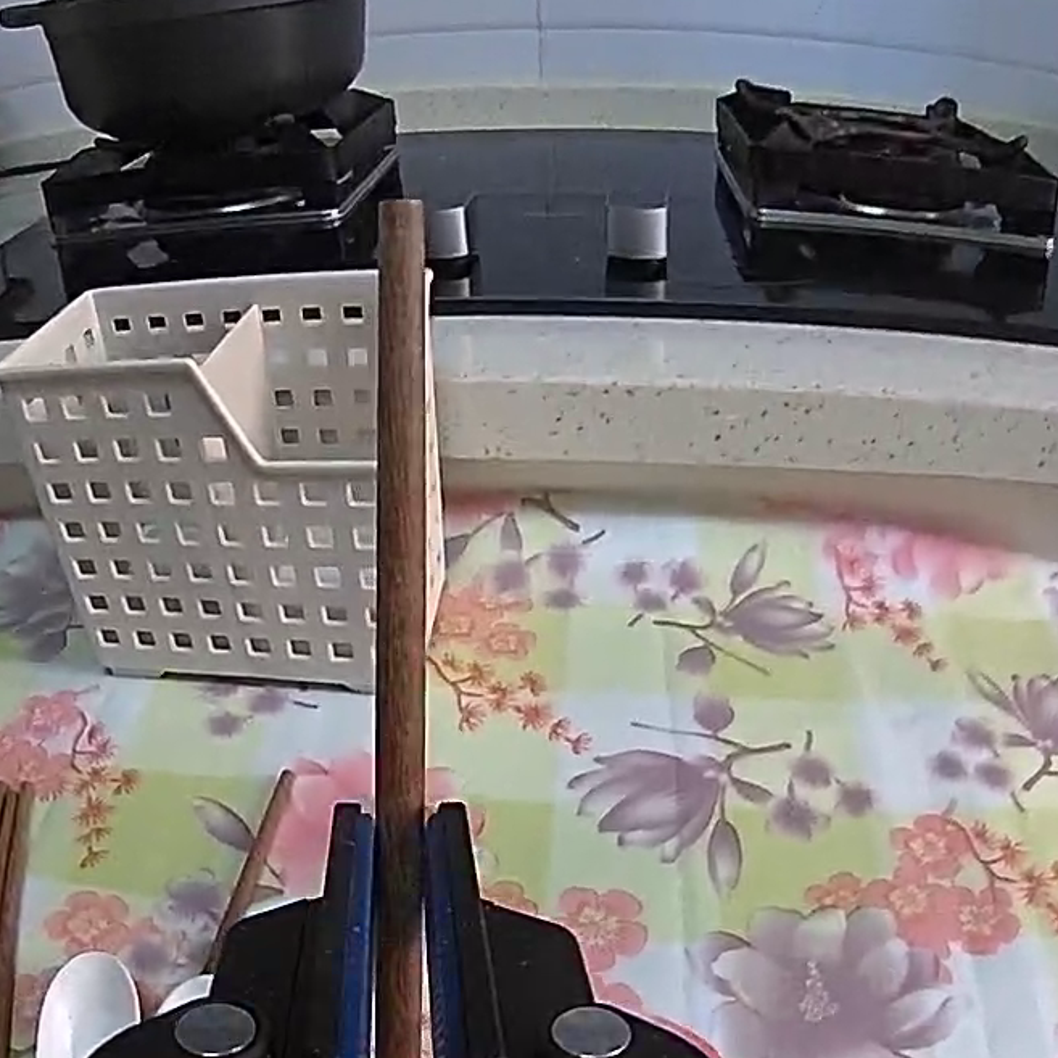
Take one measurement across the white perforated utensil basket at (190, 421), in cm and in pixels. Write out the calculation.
Real size ~ 16.1 cm
Opposite edges: (184, 282), (184, 672)
Size in the image = 672 - 282 = 390 px
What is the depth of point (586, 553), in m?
0.448
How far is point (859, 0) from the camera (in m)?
0.733
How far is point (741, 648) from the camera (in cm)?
39.7
